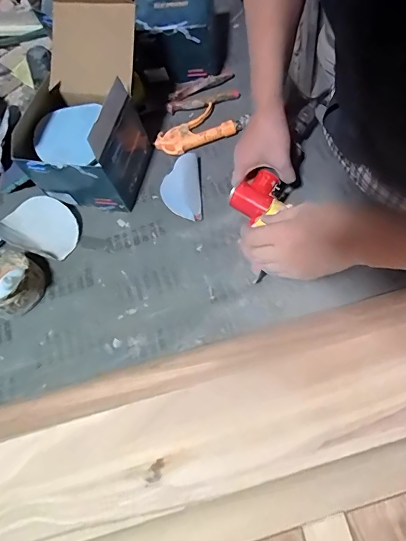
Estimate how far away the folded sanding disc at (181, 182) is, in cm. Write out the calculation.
Edges: (188, 152), (193, 221)
Physical size across the line of sight ≈ 10.7 cm
Apparent size = √((193 − 188)² + (221 − 152)²) = 69 px
Focal length ≈ 390 px
Distance from the camera = focal length × physical size / apparent size = 390 × 10.7 / 69 = 60.5 cm
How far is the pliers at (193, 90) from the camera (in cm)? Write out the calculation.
Edges: (166, 110), (238, 91)
Physical size across the line of sight ≈ 13.1 cm
Apparent size = √((238 − 166)² + (110 − 91)²) = 74 px
Distance from the camera = focal length × physical size / apparent size = 390 × 13.1 / 74 = 69.0 cm
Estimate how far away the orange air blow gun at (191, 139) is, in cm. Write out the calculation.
Edges: (157, 149), (248, 115)
Physical size across the line of sight ≈ 16.2 cm
Apparent size = √((248 − 157)² + (149 − 115)²) = 97 px
Distance from the camera = focal length × physical size / apparent size = 390 × 16.2 / 97 = 65.1 cm
